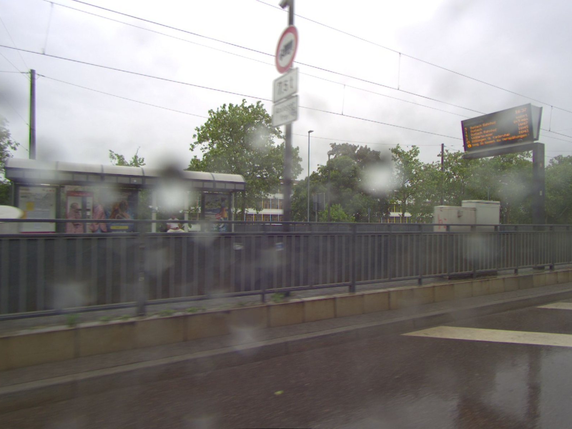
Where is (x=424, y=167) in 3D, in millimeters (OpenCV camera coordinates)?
(17122, -5582, 43995)

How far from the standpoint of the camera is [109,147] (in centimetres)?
2763

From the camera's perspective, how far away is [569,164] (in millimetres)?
59474

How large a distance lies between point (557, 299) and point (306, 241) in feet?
32.3

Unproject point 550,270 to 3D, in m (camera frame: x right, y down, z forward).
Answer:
(5.69, 1.17, 7.70)

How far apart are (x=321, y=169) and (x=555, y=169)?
44.9 metres

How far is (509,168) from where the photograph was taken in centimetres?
4840

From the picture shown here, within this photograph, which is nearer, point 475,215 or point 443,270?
point 443,270

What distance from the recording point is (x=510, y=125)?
8343 mm

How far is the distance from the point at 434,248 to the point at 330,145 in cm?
4578

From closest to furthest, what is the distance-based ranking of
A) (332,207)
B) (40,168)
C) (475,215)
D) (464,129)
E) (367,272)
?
(367,272) → (475,215) → (464,129) → (40,168) → (332,207)

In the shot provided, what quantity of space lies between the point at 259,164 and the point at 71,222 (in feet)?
62.6

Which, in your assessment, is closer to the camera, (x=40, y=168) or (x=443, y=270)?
(x=443, y=270)

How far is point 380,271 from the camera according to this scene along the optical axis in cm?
537

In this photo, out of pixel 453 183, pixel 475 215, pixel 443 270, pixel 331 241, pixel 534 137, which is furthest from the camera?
pixel 453 183

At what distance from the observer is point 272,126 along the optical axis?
16.1 feet

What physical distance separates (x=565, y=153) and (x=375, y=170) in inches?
2013

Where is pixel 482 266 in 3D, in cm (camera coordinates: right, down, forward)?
(370, 94, 671)

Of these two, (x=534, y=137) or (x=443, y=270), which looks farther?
(x=534, y=137)

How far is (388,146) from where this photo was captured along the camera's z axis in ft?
145

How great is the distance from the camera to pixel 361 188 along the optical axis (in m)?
49.6

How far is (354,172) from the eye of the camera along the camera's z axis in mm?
48722

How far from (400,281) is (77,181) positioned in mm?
12823
